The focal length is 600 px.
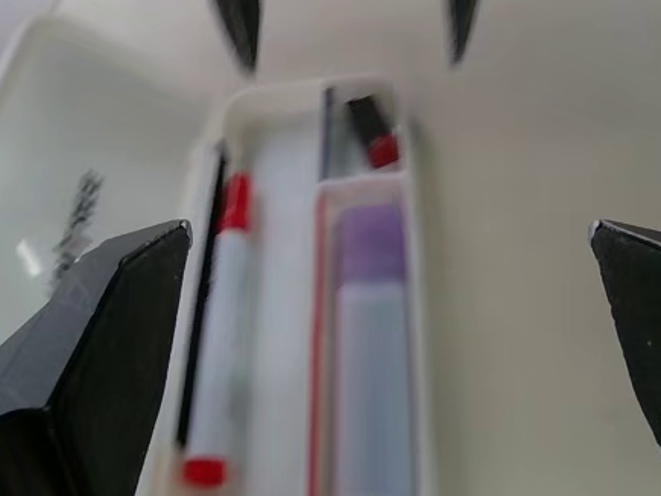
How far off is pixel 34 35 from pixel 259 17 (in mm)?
97

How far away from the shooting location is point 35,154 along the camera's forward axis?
223 millimetres

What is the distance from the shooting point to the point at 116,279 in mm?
76

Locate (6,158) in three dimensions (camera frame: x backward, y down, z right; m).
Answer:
(-0.216, -0.032, -0.117)

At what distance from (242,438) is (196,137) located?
13.7cm

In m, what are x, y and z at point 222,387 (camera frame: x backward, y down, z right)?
(-0.220, 0.050, -0.039)

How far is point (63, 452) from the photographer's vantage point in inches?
2.49

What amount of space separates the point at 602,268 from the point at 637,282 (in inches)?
0.48

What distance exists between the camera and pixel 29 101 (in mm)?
230

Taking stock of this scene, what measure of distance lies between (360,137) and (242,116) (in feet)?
0.214

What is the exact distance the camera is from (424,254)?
238 millimetres

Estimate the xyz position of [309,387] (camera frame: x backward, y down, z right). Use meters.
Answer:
(-0.218, 0.050, -0.008)

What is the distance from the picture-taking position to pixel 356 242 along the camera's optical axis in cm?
24.1

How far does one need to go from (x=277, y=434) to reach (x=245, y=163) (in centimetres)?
12.3

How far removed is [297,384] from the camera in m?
0.219

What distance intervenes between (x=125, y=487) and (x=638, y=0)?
314 millimetres

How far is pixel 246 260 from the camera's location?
249 mm

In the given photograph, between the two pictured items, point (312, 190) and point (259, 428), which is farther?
point (312, 190)

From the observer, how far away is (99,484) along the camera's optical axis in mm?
70

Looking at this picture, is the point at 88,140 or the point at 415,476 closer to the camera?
the point at 415,476
